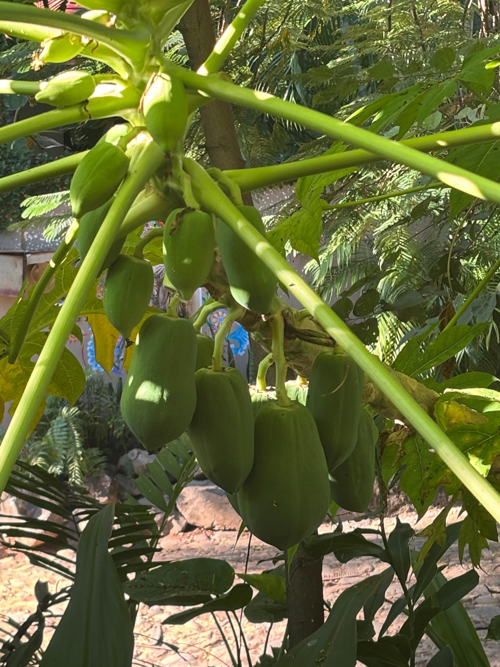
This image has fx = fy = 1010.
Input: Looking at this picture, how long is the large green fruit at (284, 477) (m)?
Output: 0.17 m
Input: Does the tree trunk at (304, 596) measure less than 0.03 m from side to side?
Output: no
